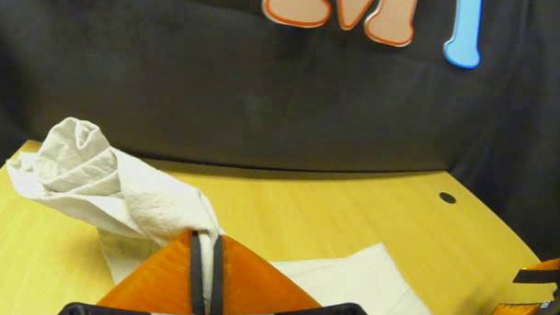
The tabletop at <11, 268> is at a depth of twenty-two centimetres.
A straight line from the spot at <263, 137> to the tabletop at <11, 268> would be forty-five centimetres long.
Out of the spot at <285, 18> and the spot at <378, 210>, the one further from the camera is the spot at <378, 210>.
